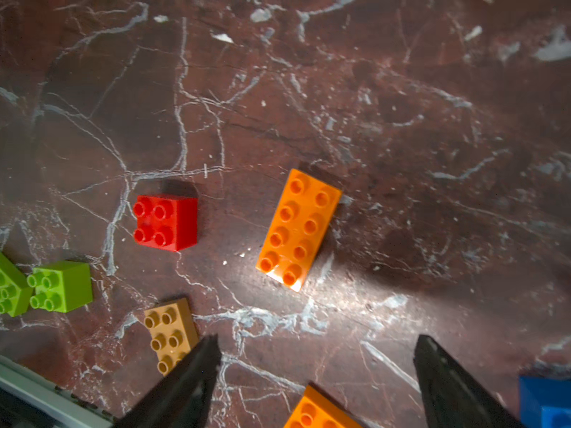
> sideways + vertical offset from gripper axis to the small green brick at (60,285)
Left: 0.199 m and down: 0.044 m.
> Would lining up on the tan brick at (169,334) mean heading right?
Nope.
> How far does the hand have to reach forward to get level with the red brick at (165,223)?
Around 0.072 m.
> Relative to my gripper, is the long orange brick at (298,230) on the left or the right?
Left.
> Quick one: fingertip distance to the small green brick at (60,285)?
Around 0.217 m.
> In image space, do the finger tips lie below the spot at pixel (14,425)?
Nope.
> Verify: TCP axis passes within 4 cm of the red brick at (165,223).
Nope.
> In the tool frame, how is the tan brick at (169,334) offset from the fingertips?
Left: 0.108 m, down: 0.066 m and forward: 0.056 m.
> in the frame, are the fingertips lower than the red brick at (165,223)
Yep.
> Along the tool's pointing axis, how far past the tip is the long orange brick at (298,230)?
Around 0.060 m.
